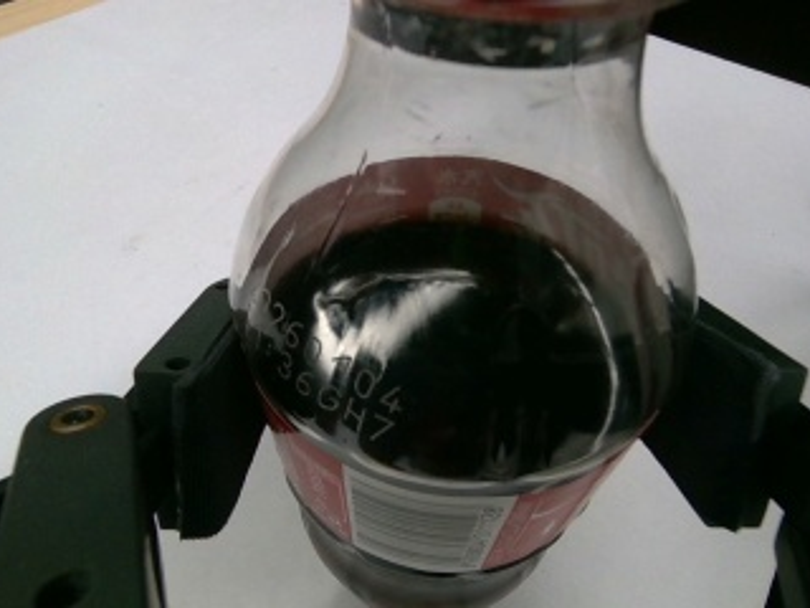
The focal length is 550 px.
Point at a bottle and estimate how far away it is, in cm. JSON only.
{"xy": [464, 297], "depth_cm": 6.7}
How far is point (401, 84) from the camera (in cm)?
6.2
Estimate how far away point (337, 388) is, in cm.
7.1
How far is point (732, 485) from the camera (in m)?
0.08
